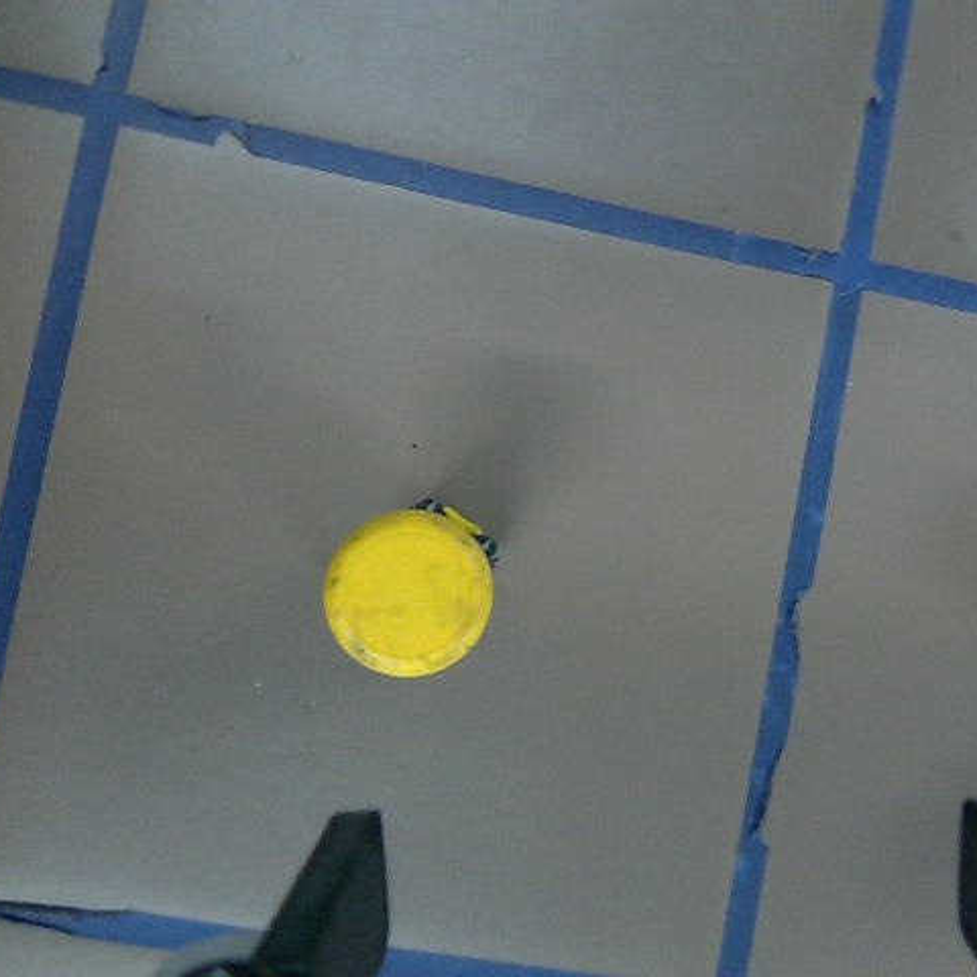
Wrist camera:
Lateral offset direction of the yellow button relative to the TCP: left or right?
Left.

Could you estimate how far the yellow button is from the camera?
Approximately 21.3 cm.

